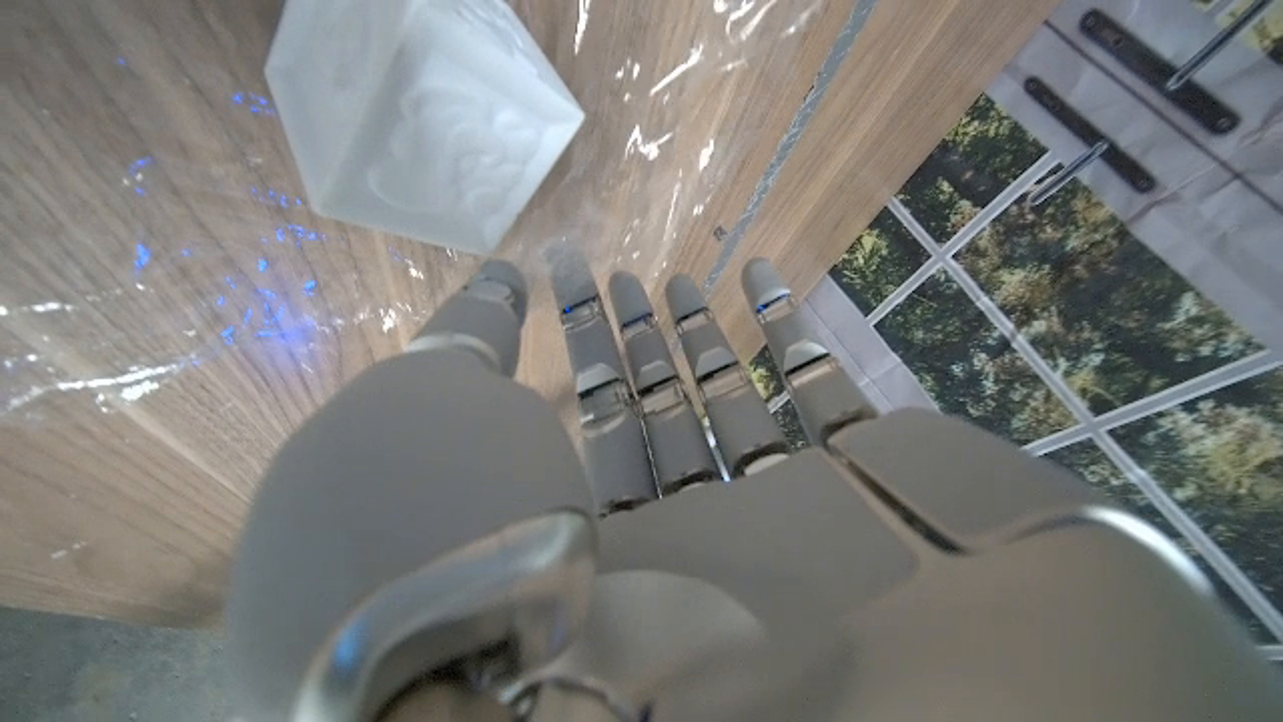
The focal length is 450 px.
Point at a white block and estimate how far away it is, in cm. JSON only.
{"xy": [430, 111], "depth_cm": 10.3}
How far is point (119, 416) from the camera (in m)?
0.183
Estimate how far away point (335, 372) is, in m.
0.232
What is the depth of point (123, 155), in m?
0.122
